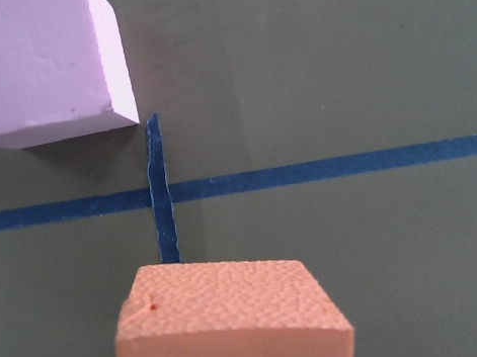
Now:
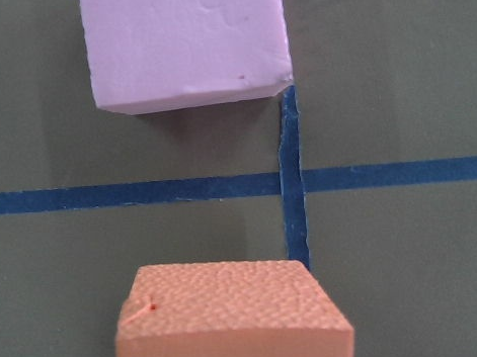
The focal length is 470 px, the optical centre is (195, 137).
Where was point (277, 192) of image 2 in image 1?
[149, 205]
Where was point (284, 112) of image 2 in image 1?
[149, 136]
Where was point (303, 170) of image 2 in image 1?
[169, 184]
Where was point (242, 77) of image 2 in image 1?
[73, 110]
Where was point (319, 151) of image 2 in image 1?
[181, 167]
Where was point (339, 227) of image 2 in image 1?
[204, 231]
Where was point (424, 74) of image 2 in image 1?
[264, 95]
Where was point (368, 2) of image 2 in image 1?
[212, 39]
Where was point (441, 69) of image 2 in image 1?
[277, 90]
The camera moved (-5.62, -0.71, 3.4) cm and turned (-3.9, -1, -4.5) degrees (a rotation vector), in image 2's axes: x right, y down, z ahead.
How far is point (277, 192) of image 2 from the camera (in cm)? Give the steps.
In image 1: (149, 205)
Lens distortion: small
Corrected for the turn = (149, 205) rotated by (3.9, 1, 4.5) degrees = (154, 169)
Shift in x = 154 - 277 = -123 px
Pixels from centre = 154 - 195 = -41 px
Depth = (focal length · move right - pixels from centre · move ahead) / shift = (470 · (-5.62) - (-41) · 3.4) / (-123) = (-2641.4 - (-139.4)) / (-123) = -2502 / (-123) = 20.3 cm
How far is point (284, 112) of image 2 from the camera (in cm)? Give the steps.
In image 1: (149, 136)
Lens distortion: small
Corrected for the turn = (149, 136) rotated by (3.9, 1, 4.5) degrees = (159, 101)
Shift in x = 159 - 284 = -125 px
Pixels from centre = 159 - 195 = -36 px
Depth = (focal length · move right - pixels from centre · move ahead) / shift = (470 · (-5.62) - (-36) · 3.4) / (-125) = (-2641.4 - (-122.4)) / (-125) = -2519 / (-125) = 20.2 cm
